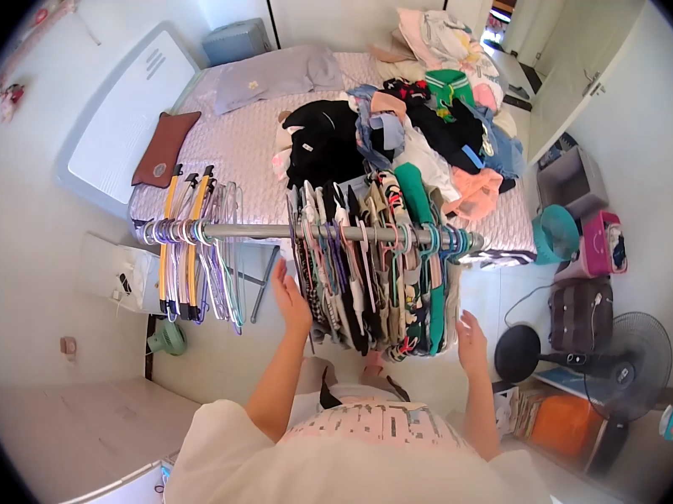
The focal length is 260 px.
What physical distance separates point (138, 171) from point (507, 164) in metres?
1.771

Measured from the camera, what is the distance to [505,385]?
1032 millimetres

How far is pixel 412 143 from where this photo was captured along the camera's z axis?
2.802 feet

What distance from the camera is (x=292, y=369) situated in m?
0.433

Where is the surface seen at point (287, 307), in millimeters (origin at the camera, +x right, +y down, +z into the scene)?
(-93, 105, 474)

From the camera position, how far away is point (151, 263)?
104.2 cm

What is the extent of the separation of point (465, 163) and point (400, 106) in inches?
13.01

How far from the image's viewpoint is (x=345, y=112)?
848mm

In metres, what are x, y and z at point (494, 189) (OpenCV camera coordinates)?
(0.622, -0.252, 0.866)

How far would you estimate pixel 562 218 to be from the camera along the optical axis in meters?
1.035

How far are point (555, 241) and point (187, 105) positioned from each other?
92.02 inches

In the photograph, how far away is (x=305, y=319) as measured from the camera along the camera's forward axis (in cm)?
47.4

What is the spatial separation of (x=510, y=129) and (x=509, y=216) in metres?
0.474

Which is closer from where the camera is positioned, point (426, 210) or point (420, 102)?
point (426, 210)

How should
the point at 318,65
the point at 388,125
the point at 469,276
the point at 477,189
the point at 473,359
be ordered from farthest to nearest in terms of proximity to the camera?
the point at 469,276
the point at 318,65
the point at 477,189
the point at 388,125
the point at 473,359

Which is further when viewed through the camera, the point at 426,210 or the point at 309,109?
the point at 309,109

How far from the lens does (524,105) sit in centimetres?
146.0

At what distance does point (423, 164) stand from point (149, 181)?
1256mm

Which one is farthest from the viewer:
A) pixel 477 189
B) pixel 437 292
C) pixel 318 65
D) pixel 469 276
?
pixel 469 276

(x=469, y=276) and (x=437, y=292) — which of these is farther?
(x=469, y=276)

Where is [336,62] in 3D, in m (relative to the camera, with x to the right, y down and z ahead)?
(-0.012, -1.022, 1.115)

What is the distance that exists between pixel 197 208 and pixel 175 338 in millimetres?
922

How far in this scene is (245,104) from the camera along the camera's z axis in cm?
109.4
